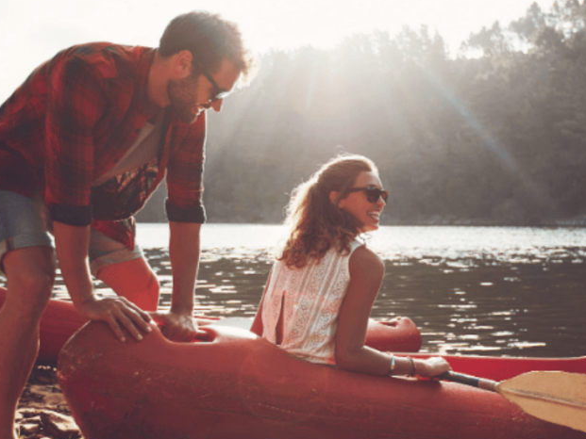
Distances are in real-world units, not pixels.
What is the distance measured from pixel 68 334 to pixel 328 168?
2743 millimetres

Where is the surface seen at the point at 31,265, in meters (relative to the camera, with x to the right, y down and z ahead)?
(-0.99, 0.17, 2.13)

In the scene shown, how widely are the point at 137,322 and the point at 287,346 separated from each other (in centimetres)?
73

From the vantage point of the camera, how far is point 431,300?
10.2m

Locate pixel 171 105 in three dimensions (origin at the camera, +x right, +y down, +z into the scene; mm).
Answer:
(-496, -463, 2305)

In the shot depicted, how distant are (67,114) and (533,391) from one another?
2.43 m

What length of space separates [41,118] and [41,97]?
82 mm

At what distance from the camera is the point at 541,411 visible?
2.80m

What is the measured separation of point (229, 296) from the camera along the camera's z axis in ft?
33.9

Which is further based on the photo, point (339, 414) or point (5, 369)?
point (339, 414)

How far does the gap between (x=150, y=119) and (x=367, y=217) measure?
110 centimetres

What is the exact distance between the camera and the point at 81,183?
206 centimetres

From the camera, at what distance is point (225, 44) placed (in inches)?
82.9

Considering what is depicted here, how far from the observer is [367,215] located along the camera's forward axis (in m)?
2.74

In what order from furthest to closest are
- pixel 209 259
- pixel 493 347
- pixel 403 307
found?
pixel 209 259 → pixel 403 307 → pixel 493 347

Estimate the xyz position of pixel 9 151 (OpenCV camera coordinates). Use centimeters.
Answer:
(-115, -28, 228)

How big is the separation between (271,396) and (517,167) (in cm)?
7773

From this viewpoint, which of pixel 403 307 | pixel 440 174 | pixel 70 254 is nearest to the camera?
pixel 70 254

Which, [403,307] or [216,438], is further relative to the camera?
[403,307]

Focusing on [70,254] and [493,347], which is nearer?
[70,254]

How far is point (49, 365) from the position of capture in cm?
464

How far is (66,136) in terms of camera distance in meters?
2.01

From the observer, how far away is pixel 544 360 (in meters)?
3.96
